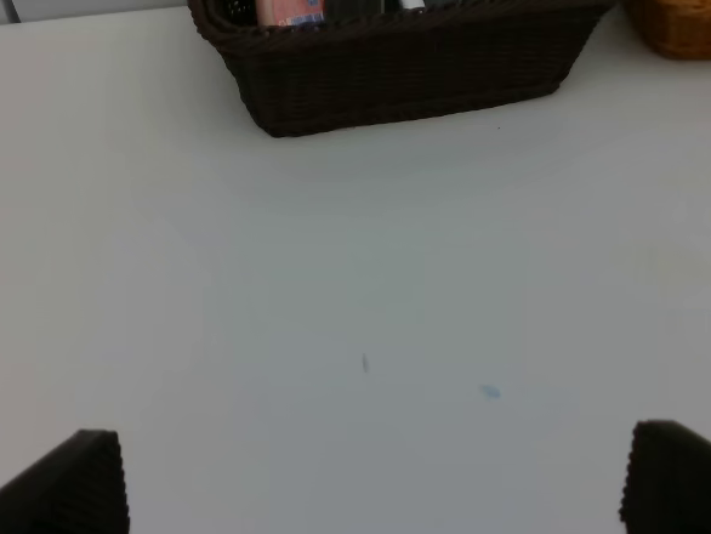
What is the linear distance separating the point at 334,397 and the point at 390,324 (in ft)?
0.178

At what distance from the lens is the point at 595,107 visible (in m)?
0.516

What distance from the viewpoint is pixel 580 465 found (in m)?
0.363

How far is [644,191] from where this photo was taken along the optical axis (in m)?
0.471

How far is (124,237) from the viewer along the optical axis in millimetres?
448

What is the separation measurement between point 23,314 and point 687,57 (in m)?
0.477

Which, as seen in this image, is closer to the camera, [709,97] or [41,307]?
[41,307]

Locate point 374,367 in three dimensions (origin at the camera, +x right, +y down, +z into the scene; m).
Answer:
(0.010, 0.054, 0.395)

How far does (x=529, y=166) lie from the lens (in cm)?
48.4

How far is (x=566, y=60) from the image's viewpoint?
19.31 inches

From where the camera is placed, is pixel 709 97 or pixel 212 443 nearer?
pixel 212 443

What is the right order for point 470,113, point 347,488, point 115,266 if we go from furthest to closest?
point 470,113
point 115,266
point 347,488

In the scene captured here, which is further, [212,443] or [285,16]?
[285,16]

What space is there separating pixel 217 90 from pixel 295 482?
0.293 meters

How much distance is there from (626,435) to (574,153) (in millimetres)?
198

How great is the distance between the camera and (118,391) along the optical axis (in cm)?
38.6

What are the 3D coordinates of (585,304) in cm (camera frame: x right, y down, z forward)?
(13.0, 2.1, 42.1)

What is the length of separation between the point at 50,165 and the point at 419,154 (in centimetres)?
24.1

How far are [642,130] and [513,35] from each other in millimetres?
116

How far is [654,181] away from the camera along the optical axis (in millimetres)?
476

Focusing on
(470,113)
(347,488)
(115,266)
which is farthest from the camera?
(470,113)

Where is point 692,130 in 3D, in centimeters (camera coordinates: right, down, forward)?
(22.6, -9.2, 50.2)

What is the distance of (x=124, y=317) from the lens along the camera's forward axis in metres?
0.413
